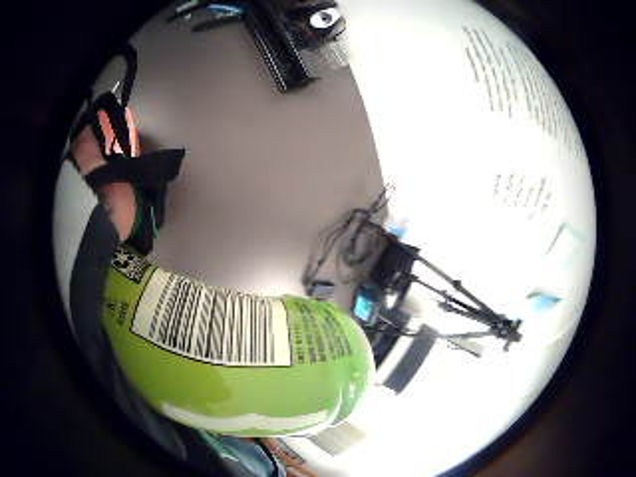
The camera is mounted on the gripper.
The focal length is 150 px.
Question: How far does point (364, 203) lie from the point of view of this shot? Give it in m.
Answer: About 0.443 metres.

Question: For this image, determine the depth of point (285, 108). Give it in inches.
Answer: About 8.8 inches.

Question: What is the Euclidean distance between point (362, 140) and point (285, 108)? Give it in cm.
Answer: About 24.2 centimetres.

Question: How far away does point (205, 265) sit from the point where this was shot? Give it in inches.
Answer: About 7.6 inches.

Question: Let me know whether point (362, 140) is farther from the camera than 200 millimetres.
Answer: Yes.

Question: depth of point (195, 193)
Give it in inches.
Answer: About 6.8 inches.

